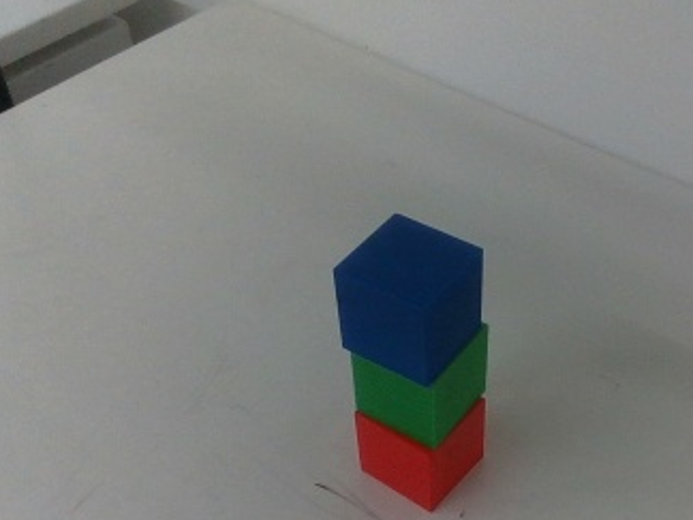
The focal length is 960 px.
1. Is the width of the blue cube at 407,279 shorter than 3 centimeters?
No.
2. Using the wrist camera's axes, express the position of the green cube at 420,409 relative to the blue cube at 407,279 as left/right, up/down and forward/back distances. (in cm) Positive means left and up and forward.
[-0.4, -6.0, 4.4]
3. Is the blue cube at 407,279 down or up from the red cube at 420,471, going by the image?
up
